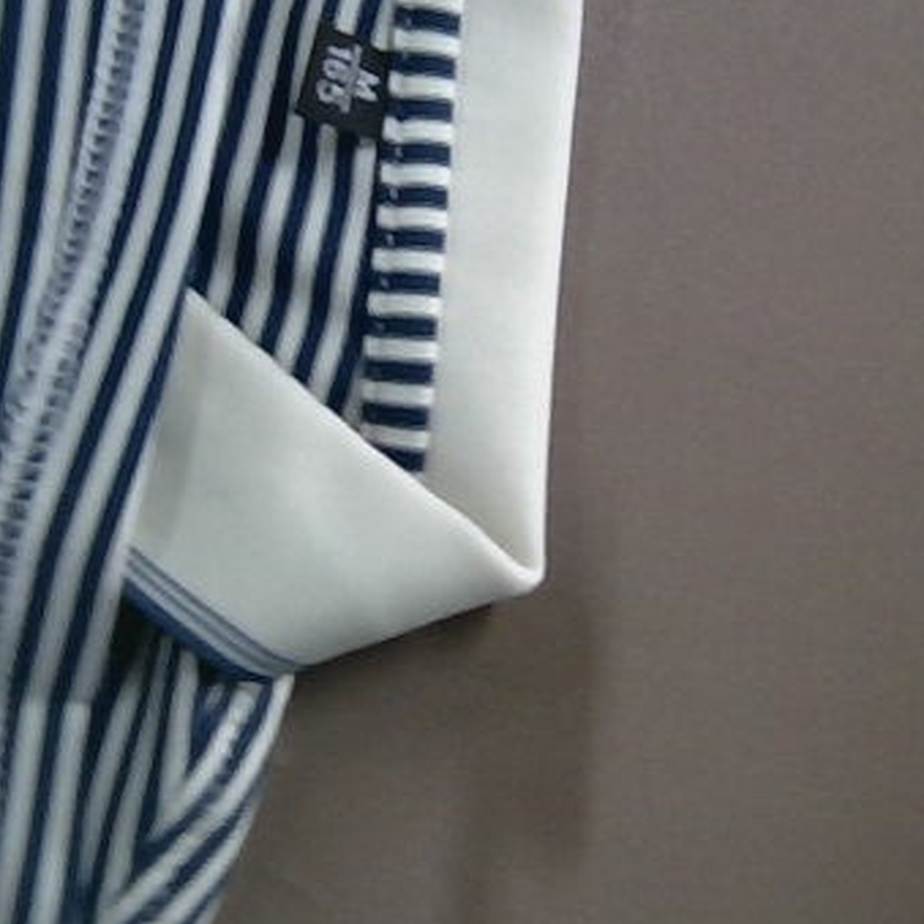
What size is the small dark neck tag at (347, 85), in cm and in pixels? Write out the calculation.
Physical size ≈ 1.4 cm
Edge pixels: (336, 125), (361, 42)
Apparent size = √((361 − 336)² + (125 − 42)²) = 87 px
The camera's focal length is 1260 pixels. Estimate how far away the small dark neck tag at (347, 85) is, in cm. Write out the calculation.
Depth = focal length × physical size ÷ apparent size = 1260 × 1.4 ÷ 87 = 20.3 cm
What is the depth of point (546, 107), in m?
0.205
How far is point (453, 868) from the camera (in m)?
0.200
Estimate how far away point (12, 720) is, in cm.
18.0
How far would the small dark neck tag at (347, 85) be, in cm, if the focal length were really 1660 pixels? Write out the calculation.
Depth = focal length × physical size ÷ apparent size = 1660 × 1.4 ÷ 87 = 26.7 cm
